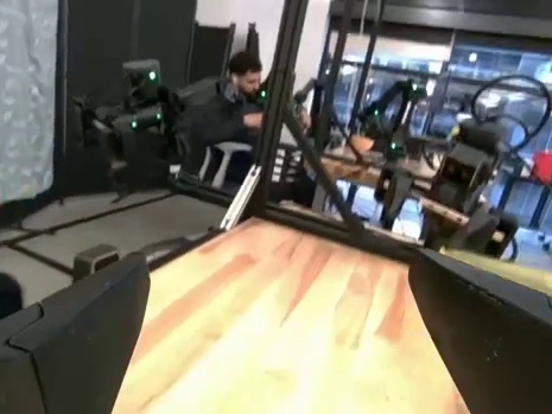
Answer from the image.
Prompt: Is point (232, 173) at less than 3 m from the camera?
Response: yes

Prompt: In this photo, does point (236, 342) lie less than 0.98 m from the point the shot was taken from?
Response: yes

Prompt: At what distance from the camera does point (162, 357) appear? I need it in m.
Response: 0.36

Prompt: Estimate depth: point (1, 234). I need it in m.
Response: 2.22

